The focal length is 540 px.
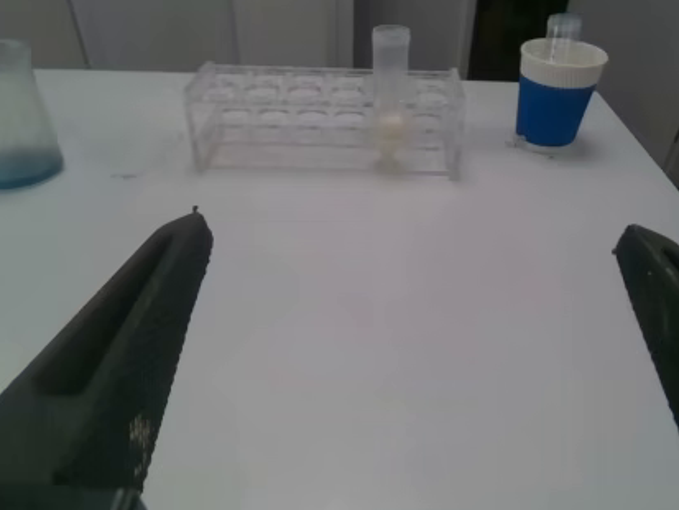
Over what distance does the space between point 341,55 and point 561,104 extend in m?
0.720

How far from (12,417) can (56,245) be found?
380mm

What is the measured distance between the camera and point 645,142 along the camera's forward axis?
1.562m

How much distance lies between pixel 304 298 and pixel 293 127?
0.189 m

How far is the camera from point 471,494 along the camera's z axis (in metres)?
0.255

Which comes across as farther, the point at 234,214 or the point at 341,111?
the point at 341,111

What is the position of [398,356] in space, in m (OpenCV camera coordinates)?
(0.036, 0.061, 0.322)

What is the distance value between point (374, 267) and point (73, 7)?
1.331 metres

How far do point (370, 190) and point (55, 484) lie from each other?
1.356ft

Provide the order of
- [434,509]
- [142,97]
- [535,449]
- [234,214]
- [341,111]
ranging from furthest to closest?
[142,97], [341,111], [234,214], [535,449], [434,509]

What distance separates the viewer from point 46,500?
62mm

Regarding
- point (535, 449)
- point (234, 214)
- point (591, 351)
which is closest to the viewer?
point (535, 449)

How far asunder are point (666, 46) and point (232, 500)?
1621 mm

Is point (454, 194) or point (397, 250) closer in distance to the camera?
point (397, 250)

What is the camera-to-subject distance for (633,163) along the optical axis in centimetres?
49.5

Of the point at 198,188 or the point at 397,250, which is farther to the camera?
the point at 198,188

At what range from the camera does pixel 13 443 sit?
0.227ft

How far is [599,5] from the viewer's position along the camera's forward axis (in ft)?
4.513

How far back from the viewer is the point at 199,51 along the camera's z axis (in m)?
1.390

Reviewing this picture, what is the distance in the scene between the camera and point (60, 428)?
7.1 centimetres

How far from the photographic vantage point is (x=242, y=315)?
35.3 centimetres

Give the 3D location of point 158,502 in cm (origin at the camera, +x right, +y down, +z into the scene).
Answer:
(-8.6, 11.9, 25.9)

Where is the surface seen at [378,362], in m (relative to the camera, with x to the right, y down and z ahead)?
(0.024, 0.065, 0.319)
